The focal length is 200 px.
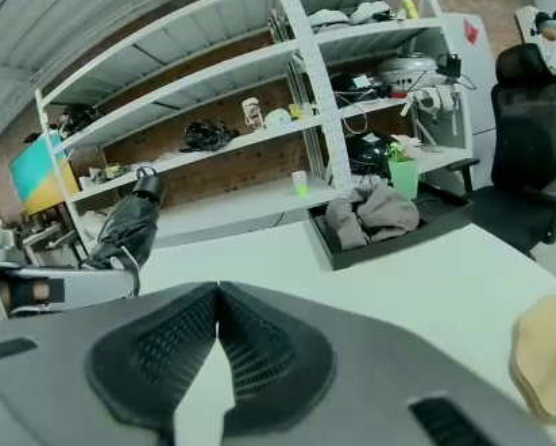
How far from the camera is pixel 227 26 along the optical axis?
1.013 m

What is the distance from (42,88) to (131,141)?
1.684 meters

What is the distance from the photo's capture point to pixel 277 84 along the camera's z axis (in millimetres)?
1431

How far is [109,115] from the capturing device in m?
0.857

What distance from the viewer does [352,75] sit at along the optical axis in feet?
3.360

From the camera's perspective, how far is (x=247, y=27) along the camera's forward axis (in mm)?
1132

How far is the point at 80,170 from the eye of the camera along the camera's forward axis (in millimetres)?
1522

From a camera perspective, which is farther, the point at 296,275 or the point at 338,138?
the point at 338,138

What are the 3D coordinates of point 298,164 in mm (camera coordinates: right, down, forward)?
(189, -490, 1711)

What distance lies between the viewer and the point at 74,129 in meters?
0.821

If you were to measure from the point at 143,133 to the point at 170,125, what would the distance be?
30.0 cm

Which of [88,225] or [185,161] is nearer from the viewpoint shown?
[185,161]

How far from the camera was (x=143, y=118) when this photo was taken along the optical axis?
1.198 meters

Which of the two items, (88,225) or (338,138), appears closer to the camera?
(338,138)

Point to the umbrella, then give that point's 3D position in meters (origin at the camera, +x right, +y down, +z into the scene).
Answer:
[123,230], at (-0.154, 0.013, 0.169)

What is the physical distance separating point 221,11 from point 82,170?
84.00 inches

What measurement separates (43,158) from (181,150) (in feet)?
5.305

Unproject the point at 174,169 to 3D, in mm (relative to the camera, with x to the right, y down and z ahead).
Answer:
(-936, -478, 1653)
